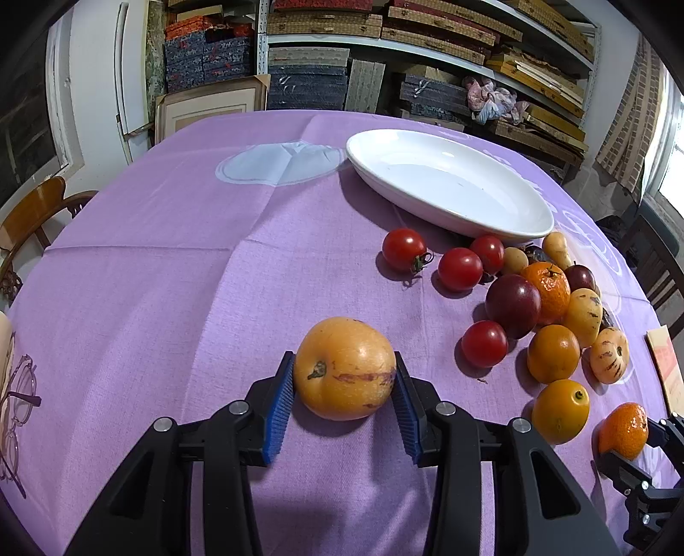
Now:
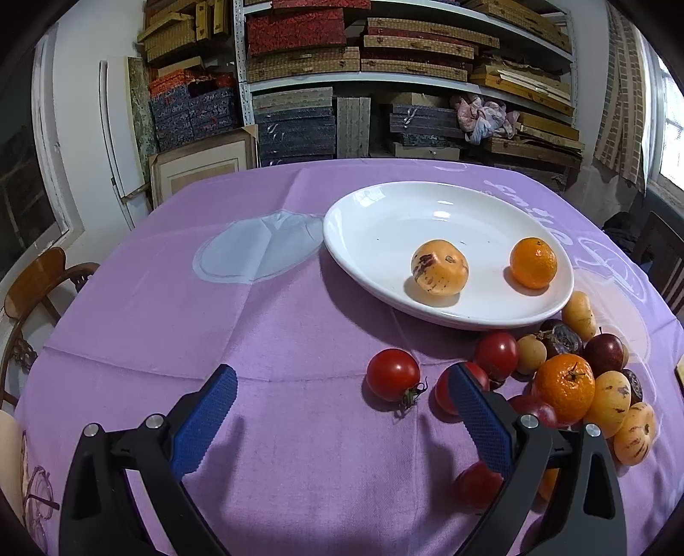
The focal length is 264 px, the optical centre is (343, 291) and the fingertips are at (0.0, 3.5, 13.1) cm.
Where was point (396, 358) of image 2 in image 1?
[408, 234]
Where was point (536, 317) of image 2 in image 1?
[521, 232]
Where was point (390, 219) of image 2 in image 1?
[399, 157]
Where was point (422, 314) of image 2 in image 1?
[427, 211]
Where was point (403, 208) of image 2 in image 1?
[412, 151]
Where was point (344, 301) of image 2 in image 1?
[360, 205]
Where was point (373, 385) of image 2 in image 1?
[387, 253]
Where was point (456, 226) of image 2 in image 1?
[456, 173]
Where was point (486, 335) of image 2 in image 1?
[479, 237]
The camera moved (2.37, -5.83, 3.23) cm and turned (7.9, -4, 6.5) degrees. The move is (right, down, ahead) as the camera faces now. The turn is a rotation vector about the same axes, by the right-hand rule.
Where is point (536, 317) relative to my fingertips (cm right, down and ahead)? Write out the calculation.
Match in image 1: (521, 232)
Lens distortion: too large to triangulate
Estimated depth ~ 14.0 cm
Right of the camera ~ 12.8 cm
Down from the camera ~ 1.7 cm
From the fingertips = (right, down, depth) - fingertips = (12.8, 1.7, 14.0) - (0.0, 3.5, 13.1) = (12.8, -1.8, 0.9) cm
Between the fingers? no
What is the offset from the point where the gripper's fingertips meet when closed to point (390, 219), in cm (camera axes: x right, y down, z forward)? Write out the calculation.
Match in image 1: (399, 157)
Lens distortion: too large to triangulate
Estimated depth ~ 29.9 cm
Right of the camera ~ 5.5 cm
Down from the camera ~ -8.5 cm
From the fingertips = (right, down, depth) - fingertips = (5.5, -8.5, 29.9) - (0.0, 3.5, 13.1) = (5.5, -12.0, 16.8) cm
Between the fingers? no
